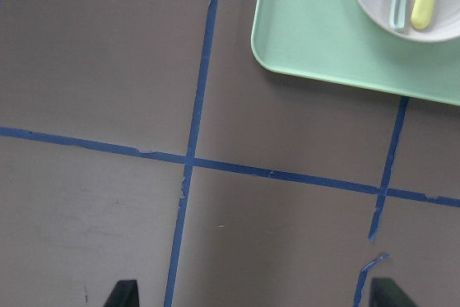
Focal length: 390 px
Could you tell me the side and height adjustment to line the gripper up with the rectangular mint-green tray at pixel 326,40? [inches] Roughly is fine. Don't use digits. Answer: right by four inches, then up by six inches
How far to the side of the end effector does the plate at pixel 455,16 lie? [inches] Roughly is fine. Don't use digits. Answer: right by nine inches
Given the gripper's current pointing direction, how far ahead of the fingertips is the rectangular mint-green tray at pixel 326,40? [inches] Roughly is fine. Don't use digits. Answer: twelve inches
